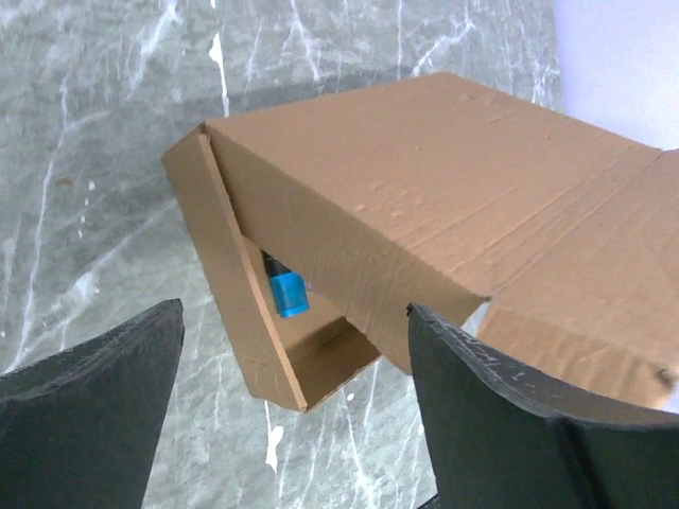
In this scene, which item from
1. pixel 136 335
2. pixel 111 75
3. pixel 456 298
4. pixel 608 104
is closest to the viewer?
pixel 136 335

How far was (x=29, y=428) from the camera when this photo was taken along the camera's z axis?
65 millimetres

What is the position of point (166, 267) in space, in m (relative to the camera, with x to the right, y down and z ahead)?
(-0.114, 0.009, 0.295)

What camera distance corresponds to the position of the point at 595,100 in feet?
2.481

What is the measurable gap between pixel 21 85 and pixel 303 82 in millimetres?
208

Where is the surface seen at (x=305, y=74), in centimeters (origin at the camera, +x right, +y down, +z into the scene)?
(-2.9, -15.1, 38.3)

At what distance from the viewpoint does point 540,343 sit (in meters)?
0.152

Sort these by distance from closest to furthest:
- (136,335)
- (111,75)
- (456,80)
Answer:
1. (136,335)
2. (111,75)
3. (456,80)

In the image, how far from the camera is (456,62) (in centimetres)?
53.6

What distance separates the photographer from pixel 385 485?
422 millimetres

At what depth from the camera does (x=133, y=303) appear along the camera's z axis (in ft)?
0.917

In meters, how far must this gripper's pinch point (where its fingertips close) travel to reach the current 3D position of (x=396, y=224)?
0.068

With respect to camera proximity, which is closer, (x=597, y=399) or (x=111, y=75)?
(x=597, y=399)

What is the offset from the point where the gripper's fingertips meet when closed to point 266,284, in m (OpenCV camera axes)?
(-0.040, 0.004, 0.195)

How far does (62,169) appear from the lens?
0.256 m

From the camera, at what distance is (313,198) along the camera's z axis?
0.213 m

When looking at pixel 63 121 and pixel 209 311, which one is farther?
pixel 209 311

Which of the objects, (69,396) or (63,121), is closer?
(69,396)

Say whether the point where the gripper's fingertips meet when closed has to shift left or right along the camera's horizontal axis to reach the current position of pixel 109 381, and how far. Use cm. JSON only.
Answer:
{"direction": "left", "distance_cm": 3.3}

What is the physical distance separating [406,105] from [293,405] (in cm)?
21.1

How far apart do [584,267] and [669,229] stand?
0.216 feet

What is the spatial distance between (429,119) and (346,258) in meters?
0.134

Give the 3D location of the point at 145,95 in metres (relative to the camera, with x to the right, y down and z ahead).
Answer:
(-0.127, -0.104, 0.291)

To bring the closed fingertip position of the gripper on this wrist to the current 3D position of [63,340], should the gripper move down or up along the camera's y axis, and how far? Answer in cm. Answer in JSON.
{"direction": "down", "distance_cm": 3.1}

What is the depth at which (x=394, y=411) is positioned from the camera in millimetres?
434

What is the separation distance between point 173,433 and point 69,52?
9.64 inches

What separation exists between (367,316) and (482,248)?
6.2 centimetres
